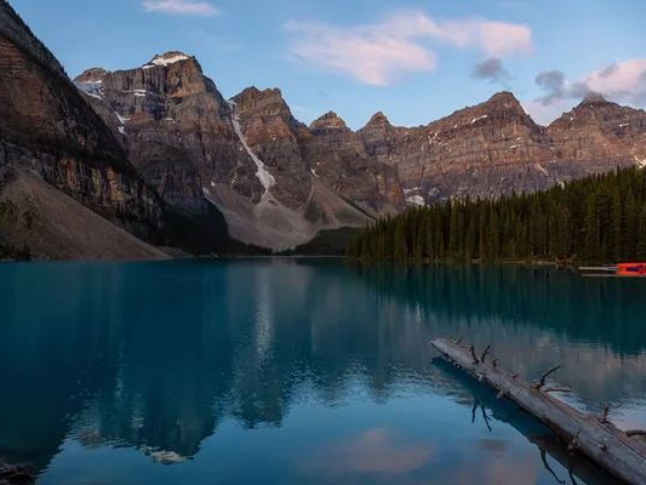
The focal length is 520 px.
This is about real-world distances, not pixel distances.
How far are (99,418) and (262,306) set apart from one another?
1485 inches

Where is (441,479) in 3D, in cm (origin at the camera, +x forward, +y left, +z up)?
(1528, -345, -690)

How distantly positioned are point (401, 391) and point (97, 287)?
198 ft

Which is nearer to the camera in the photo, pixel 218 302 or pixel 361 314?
pixel 361 314

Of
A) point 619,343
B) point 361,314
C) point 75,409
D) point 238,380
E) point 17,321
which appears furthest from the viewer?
point 361,314

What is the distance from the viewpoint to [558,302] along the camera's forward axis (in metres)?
56.7

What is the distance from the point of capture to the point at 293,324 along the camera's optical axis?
4467 cm

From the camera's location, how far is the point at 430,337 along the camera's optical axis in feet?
122

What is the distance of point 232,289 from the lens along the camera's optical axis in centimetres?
7961

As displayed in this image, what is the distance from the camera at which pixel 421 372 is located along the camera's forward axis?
92.1ft

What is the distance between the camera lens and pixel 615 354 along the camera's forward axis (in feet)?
104

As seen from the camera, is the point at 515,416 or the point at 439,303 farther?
the point at 439,303

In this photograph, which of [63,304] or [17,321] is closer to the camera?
[17,321]

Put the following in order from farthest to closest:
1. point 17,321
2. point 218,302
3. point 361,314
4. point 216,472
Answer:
point 218,302, point 361,314, point 17,321, point 216,472

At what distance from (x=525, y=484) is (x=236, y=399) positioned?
12440mm

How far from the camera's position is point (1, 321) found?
136 ft

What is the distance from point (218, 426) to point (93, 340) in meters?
20.1

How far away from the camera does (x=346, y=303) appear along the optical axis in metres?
59.2

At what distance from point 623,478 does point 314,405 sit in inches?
454

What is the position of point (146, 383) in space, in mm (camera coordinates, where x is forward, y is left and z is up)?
(25190, 8582, -6856)

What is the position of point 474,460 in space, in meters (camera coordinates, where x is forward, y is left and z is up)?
(16.74, -4.81, -6.93)

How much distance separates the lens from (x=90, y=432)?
1858cm

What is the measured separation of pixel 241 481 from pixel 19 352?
896 inches
